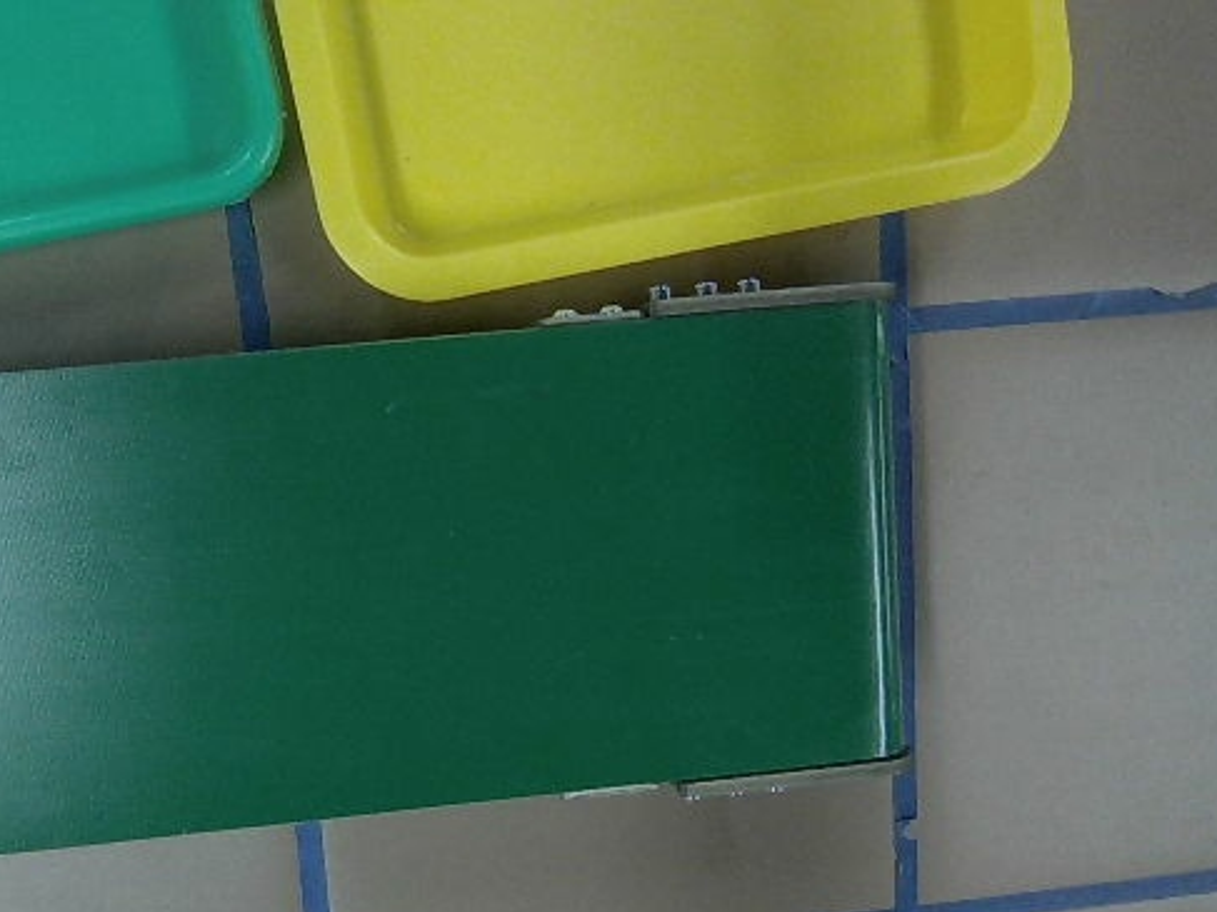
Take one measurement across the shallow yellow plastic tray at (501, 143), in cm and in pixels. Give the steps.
Physical size ≈ 25.2 cm
Opposite edges: (308, 149), (1045, 149)
Apparent size = 1045 − 308 = 737 px
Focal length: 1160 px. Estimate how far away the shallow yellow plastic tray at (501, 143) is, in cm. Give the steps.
Distance = focal length × physical size ÷ apparent size = 1160 × 25.2 ÷ 737 = 39.7 cm
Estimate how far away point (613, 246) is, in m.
0.395
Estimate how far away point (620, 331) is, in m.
0.360
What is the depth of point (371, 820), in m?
0.451
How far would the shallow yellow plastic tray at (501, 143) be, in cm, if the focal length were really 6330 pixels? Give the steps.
Distance = focal length × physical size ÷ apparent size = 6330 × 25.2 ÷ 737 = 216.4 cm
